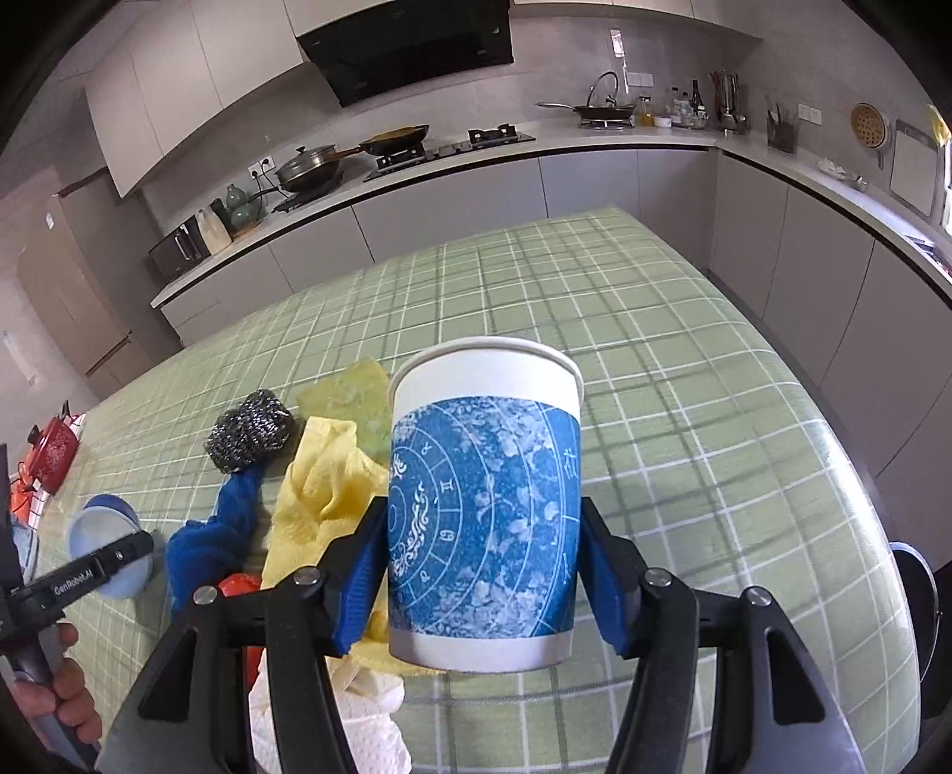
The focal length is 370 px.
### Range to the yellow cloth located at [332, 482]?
0.147 m

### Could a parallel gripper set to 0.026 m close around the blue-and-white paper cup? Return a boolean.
False

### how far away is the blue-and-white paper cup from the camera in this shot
0.082 m

